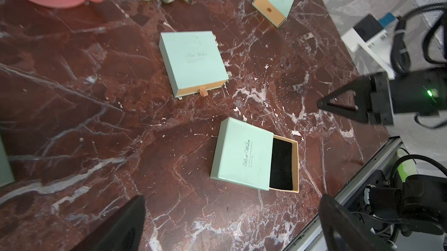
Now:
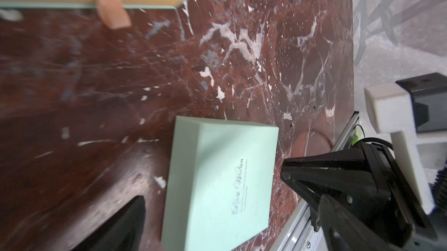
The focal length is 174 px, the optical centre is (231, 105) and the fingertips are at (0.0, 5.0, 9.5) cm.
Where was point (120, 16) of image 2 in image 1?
[205, 92]
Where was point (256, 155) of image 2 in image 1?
[257, 141]
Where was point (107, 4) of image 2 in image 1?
[202, 90]
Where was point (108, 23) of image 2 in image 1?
[202, 95]
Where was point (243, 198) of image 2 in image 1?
[250, 160]
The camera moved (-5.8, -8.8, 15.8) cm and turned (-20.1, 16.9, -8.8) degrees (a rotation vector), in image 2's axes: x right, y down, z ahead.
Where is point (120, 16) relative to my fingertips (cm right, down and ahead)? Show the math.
In image 1: (205, 92)
Lens distortion: small
With the camera's turn undone = (205, 92) rotated by (20.1, -16.9, 8.8) degrees = (150, 12)
Shift in x = 150 - 120 = 30 px
Pixels from centre = 150 - 231 = -81 px
Depth = (focal length * move right - pixels from centre * move ahead) / shift = (174 * (-5.8) - (-81) * 15.8) / 30 = (-1009.2 - (-1279.8)) / 30 = 270.6 / 30 = 9.0 cm
Right of the camera ≈ -5.8 cm
Down from the camera ≈ -4.3 cm
From the fingertips = (right, down, depth) - fingertips = (-5.8, -4.3, 9.0) - (0.0, 5.0, 9.5) = (-5.8, -9.3, -0.5) cm
Between the fingers? no
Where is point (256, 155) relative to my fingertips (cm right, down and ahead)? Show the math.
In image 1: (257, 141)
Lens distortion: small
With the camera's turn undone = (257, 141) rotated by (20.1, -16.9, 8.8) degrees = (204, 79)
Shift in y = 79 - 155 = -76 px
Pixels from centre = 79 - 105 = -26 px
Depth = (focal length * move down - pixels from centre * move ahead) / shift = (174 * (-8.8) - (-26) * 15.8) / (-76) = (-1531.2 - (-410.8)) / (-76) = -1120.4 / (-76) = 14.7 cm
Right of the camera ≈ 2.1 cm
Down from the camera ≈ 4.0 cm
From the fingertips = (right, down, depth) - fingertips = (2.1, 4.0, 14.7) - (0.0, 5.0, 9.5) = (2.1, -1.0, 5.2) cm
Between the fingers? no
